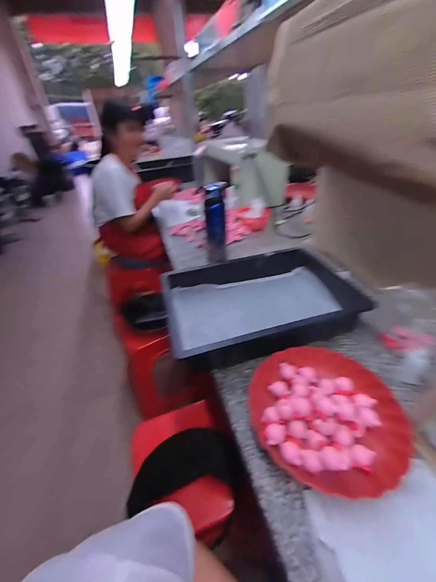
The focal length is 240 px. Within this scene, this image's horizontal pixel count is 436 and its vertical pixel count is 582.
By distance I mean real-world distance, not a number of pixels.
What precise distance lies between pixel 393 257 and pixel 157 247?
1.196m

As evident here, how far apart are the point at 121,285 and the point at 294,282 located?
100.2cm

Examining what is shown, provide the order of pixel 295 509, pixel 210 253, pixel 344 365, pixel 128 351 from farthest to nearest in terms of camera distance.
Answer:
pixel 128 351
pixel 210 253
pixel 344 365
pixel 295 509

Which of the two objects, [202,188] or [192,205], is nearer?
[202,188]

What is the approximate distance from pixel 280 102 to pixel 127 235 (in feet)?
3.182

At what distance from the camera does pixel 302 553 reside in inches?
12.14

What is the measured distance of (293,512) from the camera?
0.345 metres

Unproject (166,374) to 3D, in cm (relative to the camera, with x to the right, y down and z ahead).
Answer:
(-24.3, 39.0, 114.7)

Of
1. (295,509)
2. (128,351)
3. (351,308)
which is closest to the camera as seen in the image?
(295,509)

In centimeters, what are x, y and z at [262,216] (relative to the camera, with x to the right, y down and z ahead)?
(21.0, -35.4, 116.5)

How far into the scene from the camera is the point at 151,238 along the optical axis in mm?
1462

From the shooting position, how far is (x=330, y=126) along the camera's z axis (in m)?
0.611

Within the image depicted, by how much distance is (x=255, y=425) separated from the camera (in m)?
0.434

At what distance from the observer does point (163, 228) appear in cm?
143.3

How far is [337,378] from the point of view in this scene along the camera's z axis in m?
0.473

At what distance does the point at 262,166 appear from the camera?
123.2cm

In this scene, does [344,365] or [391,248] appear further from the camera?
[391,248]

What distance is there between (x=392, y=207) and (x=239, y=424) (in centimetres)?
86.7

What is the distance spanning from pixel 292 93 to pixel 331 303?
54.4 cm

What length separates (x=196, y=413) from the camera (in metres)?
0.775

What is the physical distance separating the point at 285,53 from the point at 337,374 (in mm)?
744

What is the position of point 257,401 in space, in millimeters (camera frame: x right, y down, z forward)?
(74, 205, 456)

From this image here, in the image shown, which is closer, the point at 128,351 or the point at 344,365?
the point at 344,365
